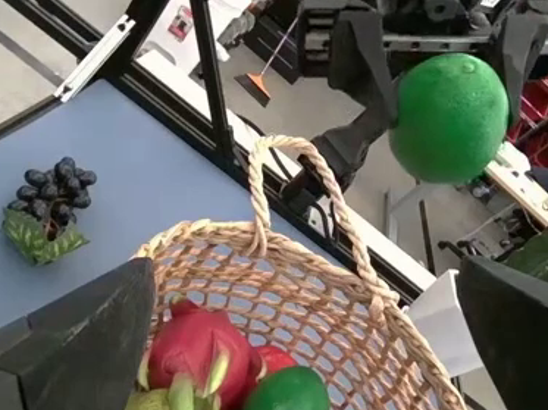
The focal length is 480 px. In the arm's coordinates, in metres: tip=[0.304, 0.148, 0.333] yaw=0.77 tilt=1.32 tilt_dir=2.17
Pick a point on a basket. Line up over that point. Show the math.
Basket: at (313, 309)
Spot straight below the gripper: below the image
Error right in the image ≈ 0.181 m
Error up in the image ≈ 0.198 m
Image right, in the arm's axes = (cos(yaw), sin(yaw)) = (cos(0.77), sin(0.77)) = (0.718, 0.696)
Image up, in the arm's axes = (-sin(yaw), cos(yaw)) = (-0.696, 0.718)
Move = error right × image right + error up × image up = 0.181 × (0.718, 0.696) + 0.198 × (-0.696, 0.718) = (-0.008, 0.268) m
Target = tip + move = (0.304, 0.148) + (-0.008, 0.268) = (0.296, 0.416) m
Distance to move = √((-0.008)² + 0.268²) = 0.268 m
Lined up before the move (within 0.02 m)? 0.268 ≥ 0.02, so no
